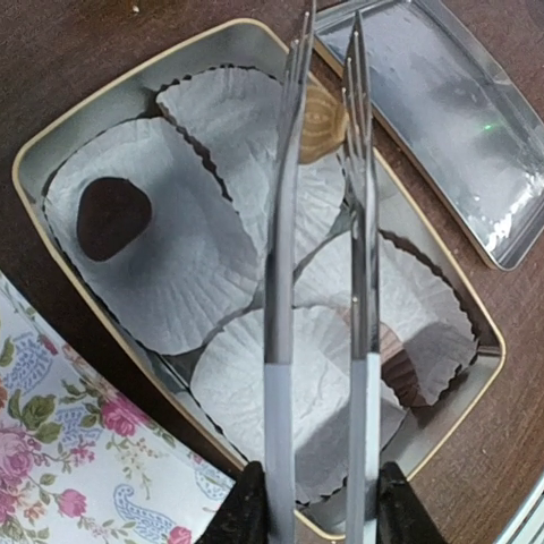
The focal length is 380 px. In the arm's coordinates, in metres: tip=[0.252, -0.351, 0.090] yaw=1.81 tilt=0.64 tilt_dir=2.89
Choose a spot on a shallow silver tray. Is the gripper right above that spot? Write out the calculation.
Shallow silver tray: at (447, 101)
Where the gripper would land: (321, 479)
Gap right in the picture ≈ 0.112 m
Gap up in the picture ≈ 0.185 m
Picture right, in the arm's axes = (cos(yaw), sin(yaw)) = (cos(1.81), sin(1.81)) = (-0.237, 0.972)
Picture up, in the arm's axes = (-sin(yaw), cos(yaw)) = (-0.972, -0.237)
Move = gap right · picture right + gap up · picture up = 0.112 · (-0.237, 0.972) + 0.185 · (-0.972, -0.237) = (-0.206, 0.065) m
Goal = tip + move = (0.252, -0.351) + (-0.206, 0.065) = (0.046, -0.286) m
Length of the move = √((-0.206)² + 0.065²) = 0.216 m
Lined up (within 0.02 m)? 0.216 ≥ 0.02, so no
